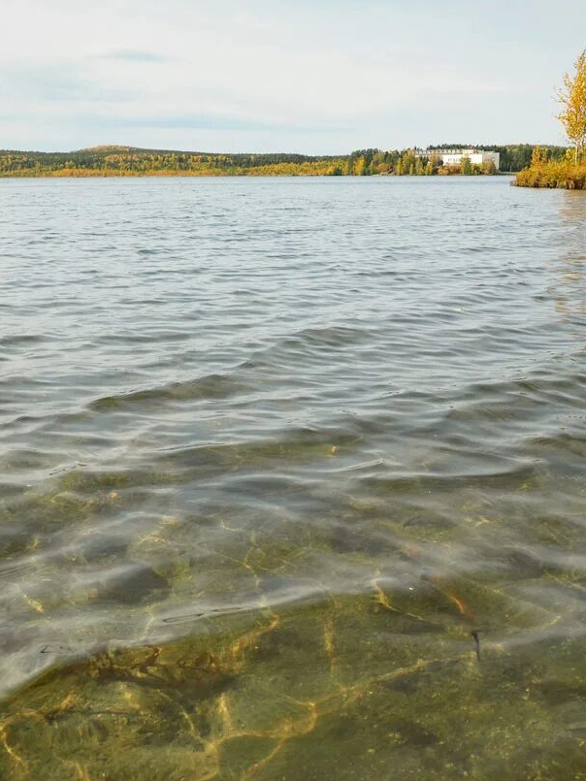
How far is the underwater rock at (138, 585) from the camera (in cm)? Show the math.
Edge pixels: (100, 599), (166, 577)
Real size: about 36.7 cm
Size in the image = sqrt((166 - 100)^2 + (599 - 577)^2) = 70 px
Focal length: about 710 px
Depth = focal length * real size / size in the image = 710 * 36.7 / 70 = 372.2 cm
